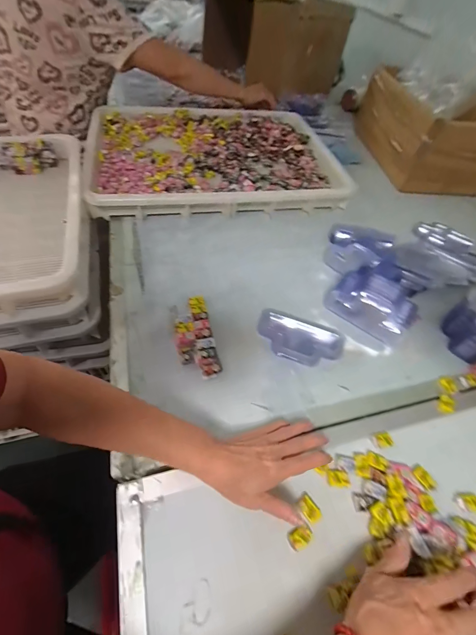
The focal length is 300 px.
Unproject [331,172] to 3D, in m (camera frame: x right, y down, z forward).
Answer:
(0.260, -0.403, 0.825)

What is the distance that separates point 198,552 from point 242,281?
41.8cm

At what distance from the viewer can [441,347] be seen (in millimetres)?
542

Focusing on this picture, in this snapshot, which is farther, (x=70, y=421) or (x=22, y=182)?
(x=22, y=182)

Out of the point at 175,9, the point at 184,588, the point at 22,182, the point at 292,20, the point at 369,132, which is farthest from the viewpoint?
the point at 175,9

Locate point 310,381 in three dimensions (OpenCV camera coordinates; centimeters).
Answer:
(11.4, 9.9, 46.4)

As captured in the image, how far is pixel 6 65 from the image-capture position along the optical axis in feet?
2.362

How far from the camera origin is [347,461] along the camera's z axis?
1.304 ft

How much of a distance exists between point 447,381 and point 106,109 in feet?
3.561

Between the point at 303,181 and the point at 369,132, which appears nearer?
the point at 303,181

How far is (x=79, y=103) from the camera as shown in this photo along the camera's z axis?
0.841 meters

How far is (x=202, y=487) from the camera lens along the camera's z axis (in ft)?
1.223

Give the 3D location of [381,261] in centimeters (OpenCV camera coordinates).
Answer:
(26.9, -10.4, 55.7)

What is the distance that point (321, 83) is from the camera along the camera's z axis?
3.903 feet

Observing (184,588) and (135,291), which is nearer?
(184,588)

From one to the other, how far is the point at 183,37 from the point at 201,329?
1553 millimetres

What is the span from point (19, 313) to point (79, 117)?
2.327ft

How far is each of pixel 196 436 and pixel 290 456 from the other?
11.7cm

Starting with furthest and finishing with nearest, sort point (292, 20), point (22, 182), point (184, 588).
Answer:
point (292, 20)
point (22, 182)
point (184, 588)

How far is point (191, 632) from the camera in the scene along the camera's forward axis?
29.1 centimetres

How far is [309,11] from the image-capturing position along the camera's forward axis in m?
0.886

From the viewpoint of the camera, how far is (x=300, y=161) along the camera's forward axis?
836 mm

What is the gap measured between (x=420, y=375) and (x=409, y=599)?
1.024ft
